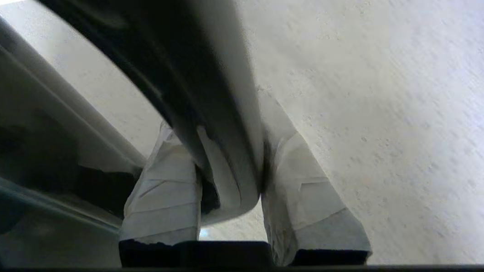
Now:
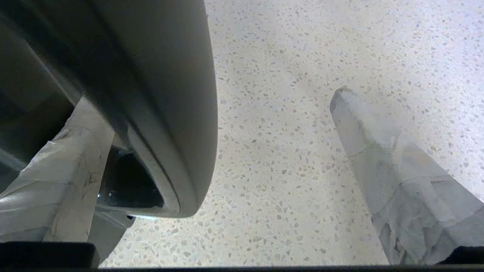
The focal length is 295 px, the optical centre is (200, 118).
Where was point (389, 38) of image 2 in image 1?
[387, 47]
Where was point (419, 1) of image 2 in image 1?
[418, 3]
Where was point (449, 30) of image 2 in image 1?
[451, 34]
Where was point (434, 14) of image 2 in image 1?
[435, 17]
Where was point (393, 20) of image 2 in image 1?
[391, 26]
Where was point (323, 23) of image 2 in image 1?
[316, 35]
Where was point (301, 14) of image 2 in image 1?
[292, 27]
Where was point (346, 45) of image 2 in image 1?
[341, 58]
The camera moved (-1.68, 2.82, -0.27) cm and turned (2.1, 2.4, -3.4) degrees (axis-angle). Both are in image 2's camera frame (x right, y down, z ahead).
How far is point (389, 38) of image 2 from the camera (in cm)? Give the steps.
Match in image 1: (387, 47)
Lens distortion: small
Corrected for the turn = (387, 47) rotated by (-2.1, -2.4, 3.4) degrees = (372, 70)
Disparity in y = 70 - 38 = 32 px
Pixels from centre = 70 - 118 = -48 px
Depth = (focal length · move down - pixels from centre · move ahead) / disparity = (295 · 2.82 - (-48) · (-0.27)) / 32 = (831.9 - 12.96) / 32 = 818.94 / 32 = 25.6 cm
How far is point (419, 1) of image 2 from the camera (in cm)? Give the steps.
Match in image 1: (418, 3)
Lens distortion: small
Corrected for the turn = (418, 3) rotated by (-2.1, -2.4, 3.4) degrees = (403, 31)
Disparity in y = 31 - 1 = 30 px
Pixels from centre = 31 - 118 = -87 px
Depth = (focal length · move down - pixels from centre · move ahead) / disparity = (295 · 2.82 - (-87) · (-0.27)) / 30 = (831.9 - 23.49) / 30 = 808.41 / 30 = 26.9 cm
